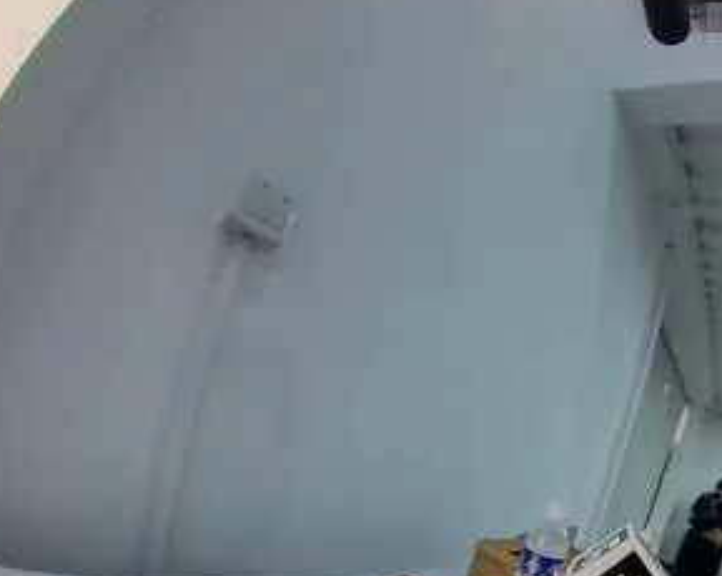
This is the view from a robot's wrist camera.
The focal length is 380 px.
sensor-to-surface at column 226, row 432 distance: 21.3 inches
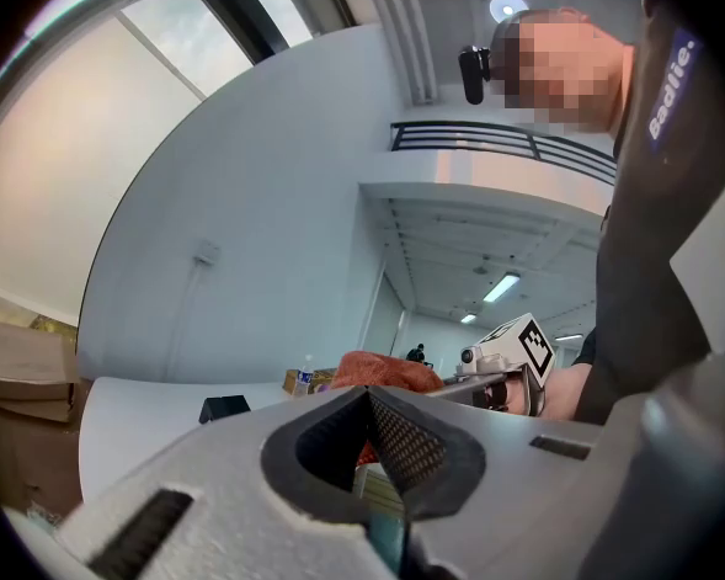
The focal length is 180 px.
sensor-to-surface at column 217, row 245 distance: 24.4 inches
